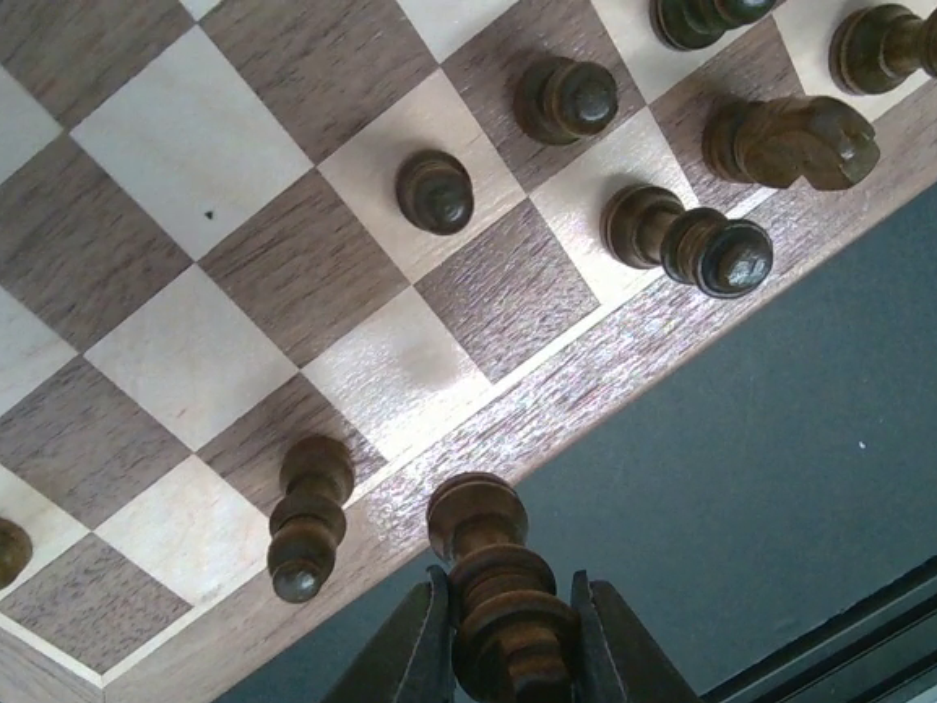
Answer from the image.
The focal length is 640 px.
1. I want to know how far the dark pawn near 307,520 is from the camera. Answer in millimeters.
120 millimeters
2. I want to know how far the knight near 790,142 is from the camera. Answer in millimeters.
110 millimeters
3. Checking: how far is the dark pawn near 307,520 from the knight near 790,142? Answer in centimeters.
11.1 centimeters
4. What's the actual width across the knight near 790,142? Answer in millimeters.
15 millimeters
